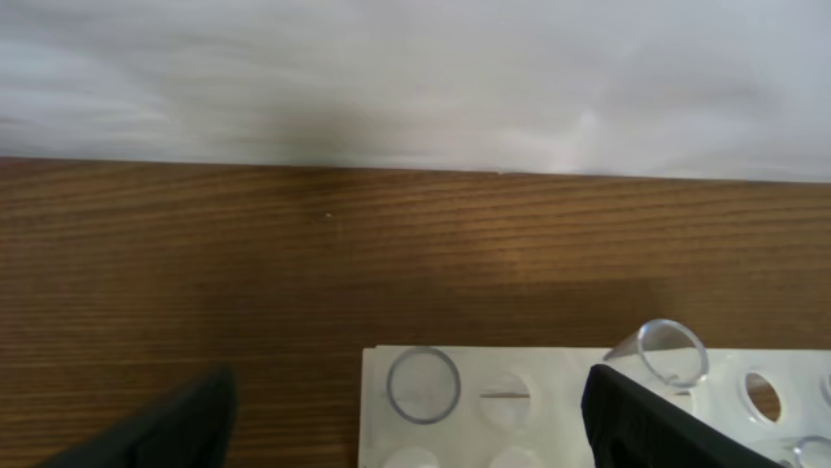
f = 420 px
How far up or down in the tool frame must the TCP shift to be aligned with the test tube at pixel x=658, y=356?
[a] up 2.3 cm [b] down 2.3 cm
b
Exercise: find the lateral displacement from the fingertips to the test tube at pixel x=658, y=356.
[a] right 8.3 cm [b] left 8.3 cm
a
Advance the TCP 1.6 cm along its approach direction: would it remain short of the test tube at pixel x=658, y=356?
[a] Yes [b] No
a
